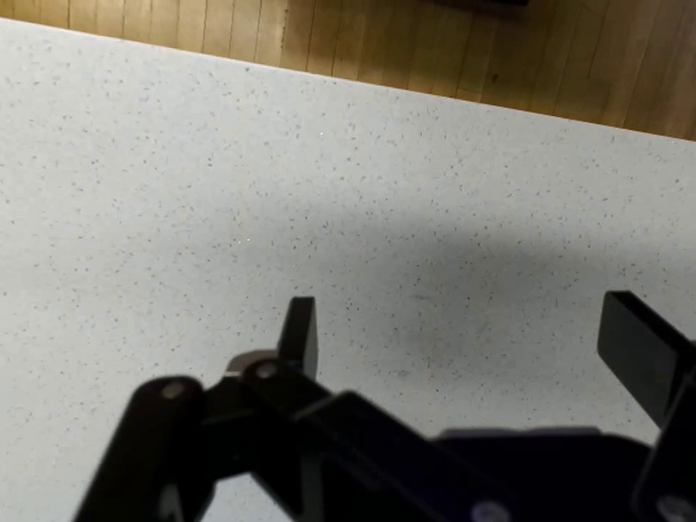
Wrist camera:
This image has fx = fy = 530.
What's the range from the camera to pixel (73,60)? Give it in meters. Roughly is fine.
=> 0.38 meters
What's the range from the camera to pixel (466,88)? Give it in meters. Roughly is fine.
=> 1.21 meters
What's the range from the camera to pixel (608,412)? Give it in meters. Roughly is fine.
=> 0.48 meters
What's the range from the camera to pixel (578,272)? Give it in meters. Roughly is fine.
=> 0.44 meters
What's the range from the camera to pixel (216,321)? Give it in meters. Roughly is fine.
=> 0.44 meters
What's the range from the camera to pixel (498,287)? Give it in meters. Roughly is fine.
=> 0.44 meters
